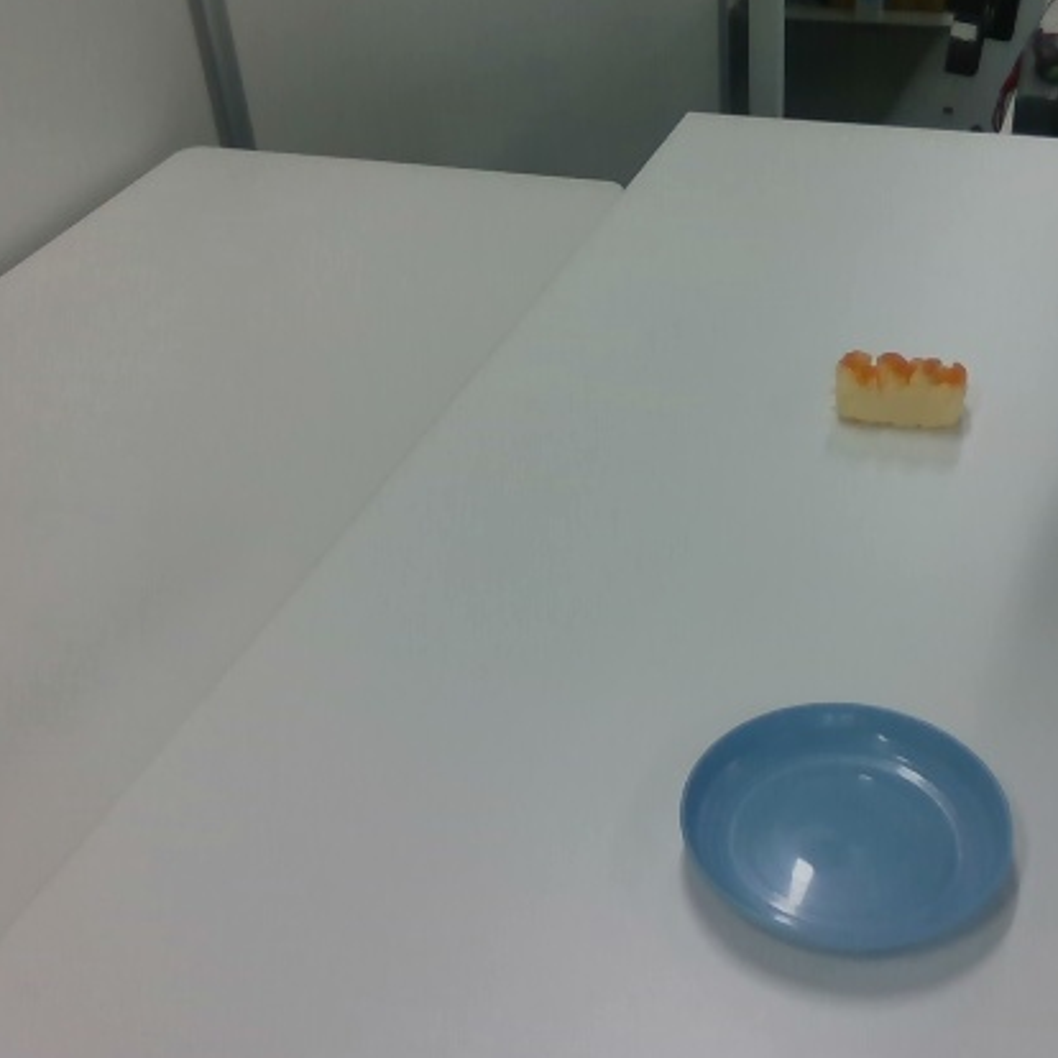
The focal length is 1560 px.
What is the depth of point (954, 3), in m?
1.02
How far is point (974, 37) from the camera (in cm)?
103.9
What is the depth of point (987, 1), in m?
1.03
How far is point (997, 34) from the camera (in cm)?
112.7
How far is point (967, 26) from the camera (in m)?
1.04
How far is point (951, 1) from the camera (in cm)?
101.5
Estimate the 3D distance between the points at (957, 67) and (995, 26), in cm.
9.8
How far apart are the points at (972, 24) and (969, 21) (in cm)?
0.3
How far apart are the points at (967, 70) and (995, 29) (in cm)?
9.9
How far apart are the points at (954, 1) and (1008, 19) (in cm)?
12.1
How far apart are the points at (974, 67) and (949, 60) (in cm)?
1.8
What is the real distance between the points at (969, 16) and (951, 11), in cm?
1.2
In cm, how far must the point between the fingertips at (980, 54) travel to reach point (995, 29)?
4.4
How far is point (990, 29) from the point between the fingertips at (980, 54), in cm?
4.4
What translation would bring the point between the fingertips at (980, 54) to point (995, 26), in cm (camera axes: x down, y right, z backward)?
-2.9, 1.8, -2.8
